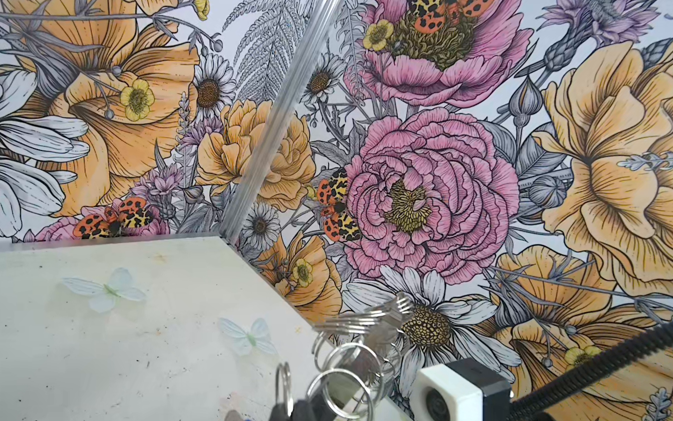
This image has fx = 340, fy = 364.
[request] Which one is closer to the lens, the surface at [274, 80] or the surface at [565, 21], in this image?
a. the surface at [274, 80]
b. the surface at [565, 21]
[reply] b.
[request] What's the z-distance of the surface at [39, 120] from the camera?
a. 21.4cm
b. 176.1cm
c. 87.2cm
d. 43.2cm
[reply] d.
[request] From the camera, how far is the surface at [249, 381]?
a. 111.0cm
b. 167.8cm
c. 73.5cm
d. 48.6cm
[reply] d.
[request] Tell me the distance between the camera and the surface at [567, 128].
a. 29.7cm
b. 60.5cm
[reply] b.
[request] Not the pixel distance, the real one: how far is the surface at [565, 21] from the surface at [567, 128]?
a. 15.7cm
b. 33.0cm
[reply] a.
